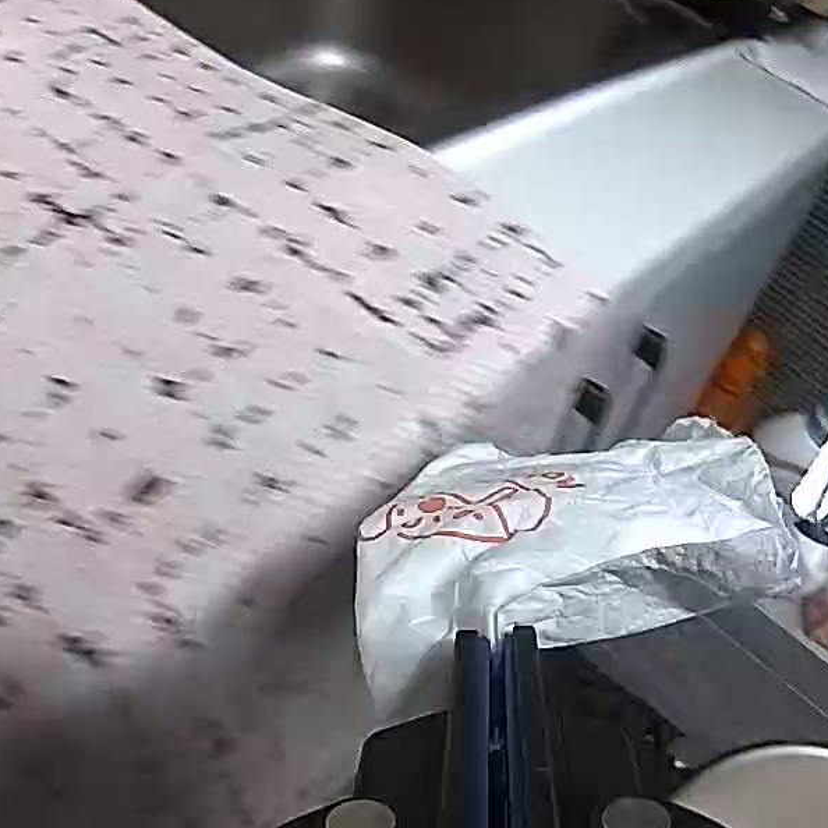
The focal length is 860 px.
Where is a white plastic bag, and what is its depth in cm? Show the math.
Pixel: (637, 535)
Edge pixels: (356, 607), (769, 473)
Span in pixels = √((769 − 356)² + (607 − 473)²) = 434 px
Real span ≈ 7.6 cm
Distance from the camera = focal length × real span ÷ span in pixels = 860 × 7.6 ÷ 434 = 15.1 cm
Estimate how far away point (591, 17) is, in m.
0.525
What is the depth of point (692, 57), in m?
0.459
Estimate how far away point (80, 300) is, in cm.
22.9
